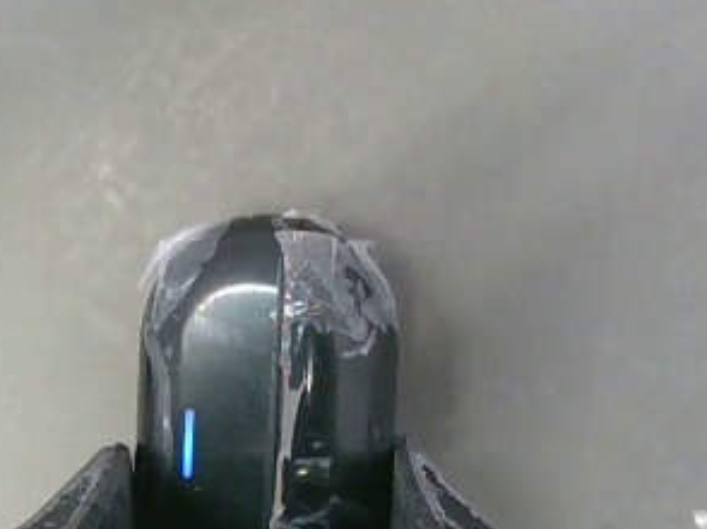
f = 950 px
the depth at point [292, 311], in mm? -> 129 millimeters
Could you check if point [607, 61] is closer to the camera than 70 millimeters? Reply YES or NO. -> NO
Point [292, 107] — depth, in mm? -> 160 millimeters
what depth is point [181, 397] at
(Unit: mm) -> 130 millimeters
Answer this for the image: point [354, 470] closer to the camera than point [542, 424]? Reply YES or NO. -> YES
